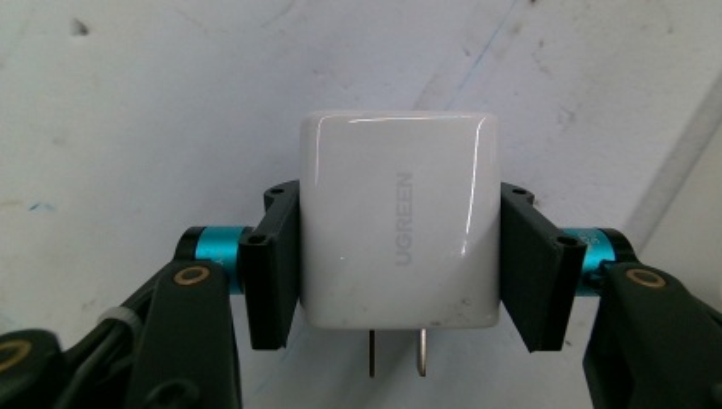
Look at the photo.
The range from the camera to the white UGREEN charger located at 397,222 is 9.2 cm.
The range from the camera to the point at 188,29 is 11.9 cm.
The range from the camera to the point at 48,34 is 11.8 cm.
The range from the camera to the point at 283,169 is 11.8 cm.
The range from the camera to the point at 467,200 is 9.2 cm.
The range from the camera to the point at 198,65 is 11.9 cm.
